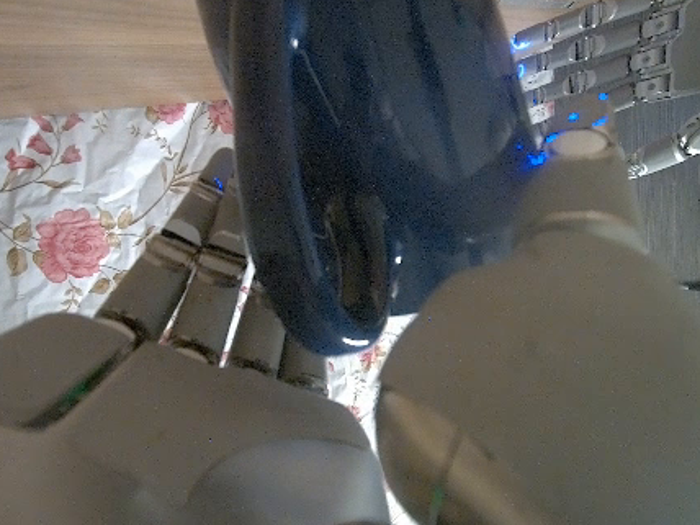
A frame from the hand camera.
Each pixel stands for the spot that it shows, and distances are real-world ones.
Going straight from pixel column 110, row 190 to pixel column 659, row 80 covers 559 millimetres.
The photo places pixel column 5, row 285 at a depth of 364 millimetres.
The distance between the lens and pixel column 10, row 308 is 367 millimetres.
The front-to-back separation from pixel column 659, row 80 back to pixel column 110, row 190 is 90 millimetres.
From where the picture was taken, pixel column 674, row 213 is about 1699 millimetres away.
